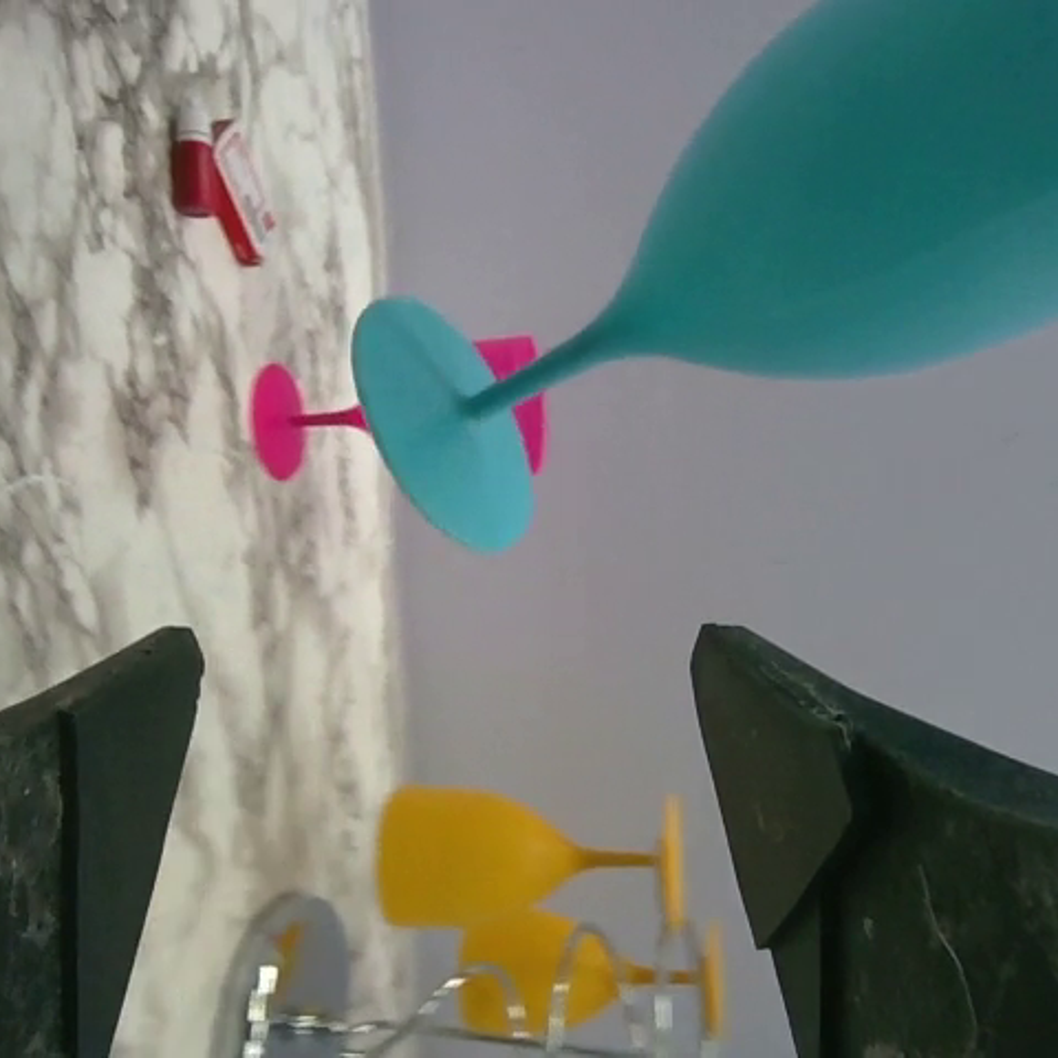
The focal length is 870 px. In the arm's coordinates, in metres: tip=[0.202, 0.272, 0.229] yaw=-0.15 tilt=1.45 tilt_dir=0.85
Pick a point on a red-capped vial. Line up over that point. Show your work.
Red-capped vial: at (195, 164)
Where the gripper would land: left of the picture
Offset right in the picture: about 0.235 m
Offset up in the picture: about 0.238 m
Picture right, in the arm's axes = (cos(yaw), sin(yaw)) = (cos(-0.15), sin(-0.15)) = (0.989, -0.149)
Picture up, in the arm's axes = (-sin(yaw), cos(yaw)) = (0.149, 0.989)
Move = offset right * picture right + offset up * picture up = 0.235 * (0.989, -0.149) + 0.238 * (0.149, 0.989) = (0.268, 0.200) m
New position = tip + move = (0.202, 0.272) + (0.268, 0.200) = (0.470, 0.472) m
Length of the move = sqrt(0.268^2 + 0.200^2) = 0.334 m
Lined up before moving (within 0.02 m)? 0.334 >= 0.02, so no
